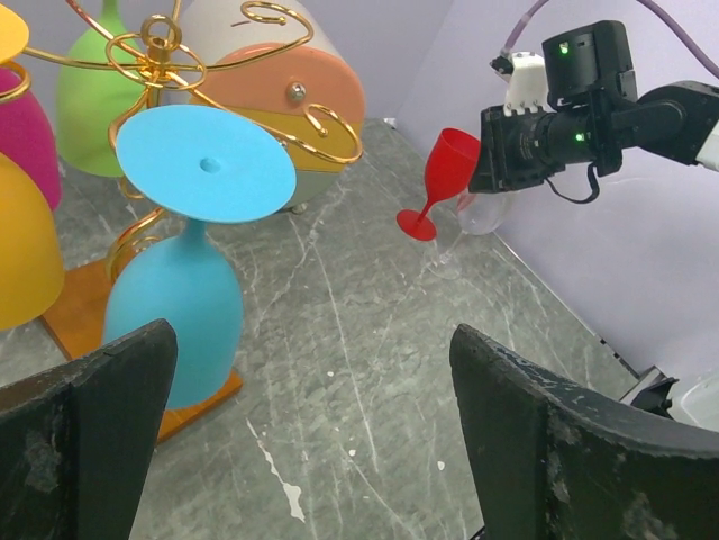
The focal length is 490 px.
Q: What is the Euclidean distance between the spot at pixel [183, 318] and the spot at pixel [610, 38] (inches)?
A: approximately 17.8 inches
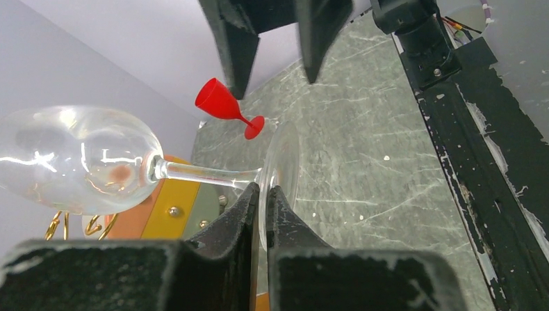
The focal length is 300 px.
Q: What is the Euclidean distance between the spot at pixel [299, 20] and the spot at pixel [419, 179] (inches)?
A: approximately 13.8 inches
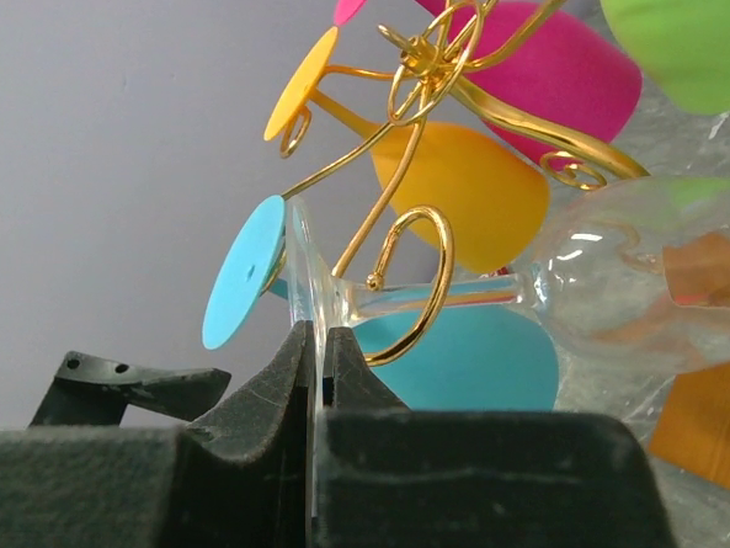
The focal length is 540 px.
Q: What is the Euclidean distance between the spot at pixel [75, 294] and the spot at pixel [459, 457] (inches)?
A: approximately 26.7 inches
